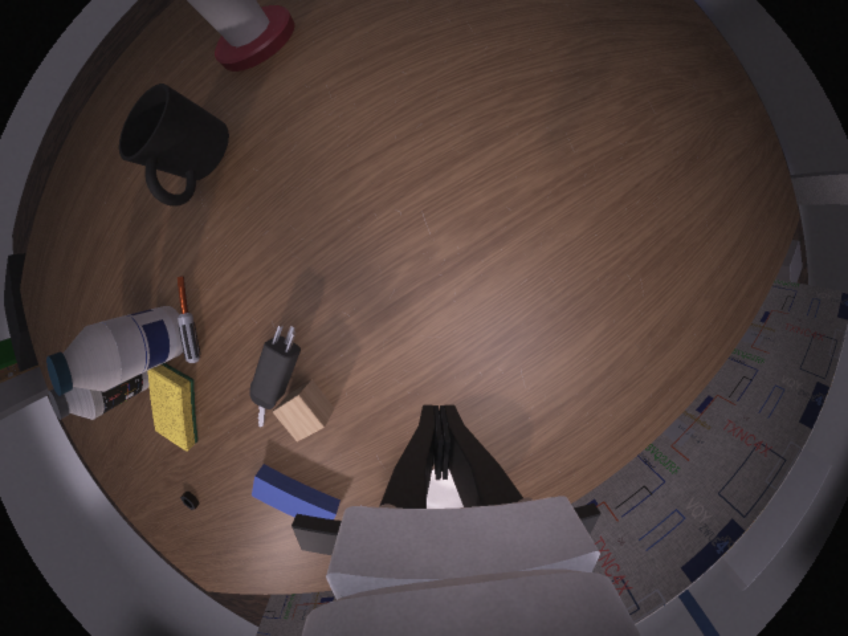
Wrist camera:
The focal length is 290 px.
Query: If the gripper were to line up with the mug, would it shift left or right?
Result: left
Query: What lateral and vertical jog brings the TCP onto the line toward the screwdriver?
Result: left 0.227 m; up 0.031 m
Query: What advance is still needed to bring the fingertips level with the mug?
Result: approximately 0.026 m
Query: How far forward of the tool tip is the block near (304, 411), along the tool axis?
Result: approximately 0.063 m
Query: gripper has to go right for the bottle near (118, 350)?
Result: no
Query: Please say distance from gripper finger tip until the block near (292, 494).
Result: approximately 0.212 m
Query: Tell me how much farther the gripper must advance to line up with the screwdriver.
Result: approximately 0.079 m
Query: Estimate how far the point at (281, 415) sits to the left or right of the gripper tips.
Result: left 0.120 m
